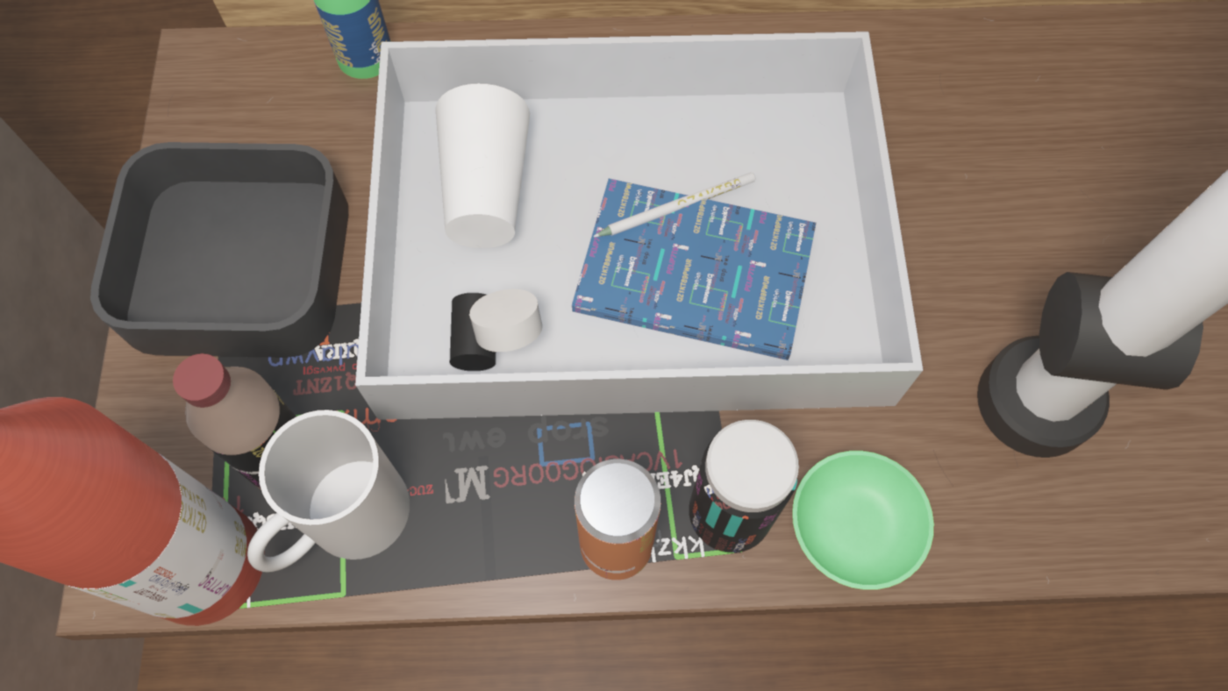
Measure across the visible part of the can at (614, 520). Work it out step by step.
Real span ≈ 4.9 cm
Endpoints: (576, 520), (657, 520)
Apparent span = 657 - 576 = 81 px
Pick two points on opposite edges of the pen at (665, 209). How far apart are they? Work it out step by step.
Real span ≈ 14.7 cm
Endpoints: (594, 236), (754, 176)
Apparent span = √((754 - 594)² + (236 - 176)²) = 171 px
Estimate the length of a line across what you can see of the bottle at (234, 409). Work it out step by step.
Real span ≈ 5.4 cm
Endpoints: (206, 444), (261, 377)
Apparent span = √((261 - 206)² + (444 - 377)²) = 87 px
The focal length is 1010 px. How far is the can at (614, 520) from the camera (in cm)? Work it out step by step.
Depth = focal length × real span / apparent span = 1010 × 4.9 / 81 = 61.1 cm
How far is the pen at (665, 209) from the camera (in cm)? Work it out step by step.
Depth = focal length × real span / apparent span = 1010 × 14.7 / 171 = 86.8 cm
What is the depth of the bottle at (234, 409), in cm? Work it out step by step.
Depth = focal length × real span / apparent span = 1010 × 5.4 / 87 = 62.7 cm
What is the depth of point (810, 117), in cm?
88.5
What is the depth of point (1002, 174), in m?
0.87
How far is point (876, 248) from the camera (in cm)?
80.3
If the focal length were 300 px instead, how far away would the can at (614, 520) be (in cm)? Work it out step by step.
Depth = focal length × real span / apparent span = 300 × 4.9 / 81 = 18.1 cm
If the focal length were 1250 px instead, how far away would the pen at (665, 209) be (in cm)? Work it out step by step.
Depth = focal length × real span / apparent span = 1250 × 14.7 / 171 = 107.5 cm
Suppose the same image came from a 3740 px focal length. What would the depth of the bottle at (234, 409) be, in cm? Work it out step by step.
Depth = focal length × real span / apparent span = 3740 × 5.4 / 87 = 232.1 cm
